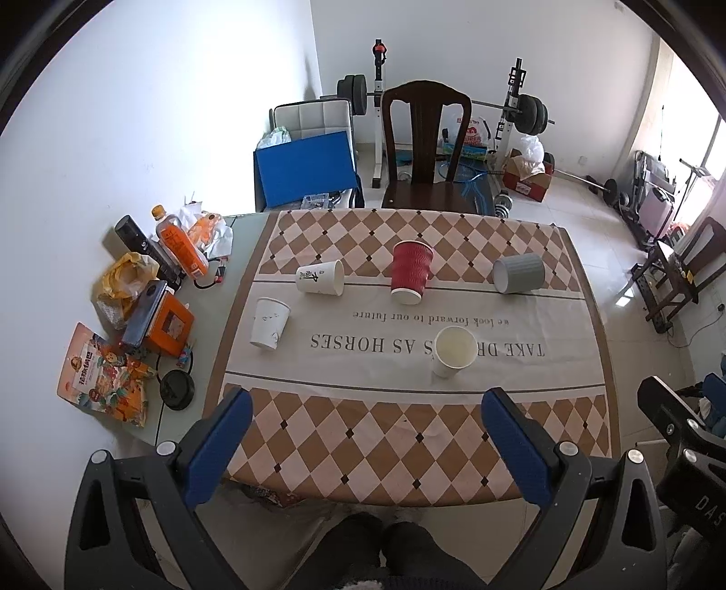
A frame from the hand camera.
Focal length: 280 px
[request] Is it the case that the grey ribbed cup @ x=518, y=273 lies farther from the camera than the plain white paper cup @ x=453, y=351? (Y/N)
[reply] Y
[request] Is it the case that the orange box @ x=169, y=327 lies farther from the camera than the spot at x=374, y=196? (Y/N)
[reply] N
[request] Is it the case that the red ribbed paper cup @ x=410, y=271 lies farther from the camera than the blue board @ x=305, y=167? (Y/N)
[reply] N
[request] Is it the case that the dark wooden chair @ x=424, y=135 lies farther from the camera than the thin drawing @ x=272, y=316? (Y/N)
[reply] Y
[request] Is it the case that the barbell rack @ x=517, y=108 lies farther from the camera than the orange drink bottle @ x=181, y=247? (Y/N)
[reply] Y
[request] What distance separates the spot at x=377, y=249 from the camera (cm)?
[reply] The depth is 65.8 centimeters.
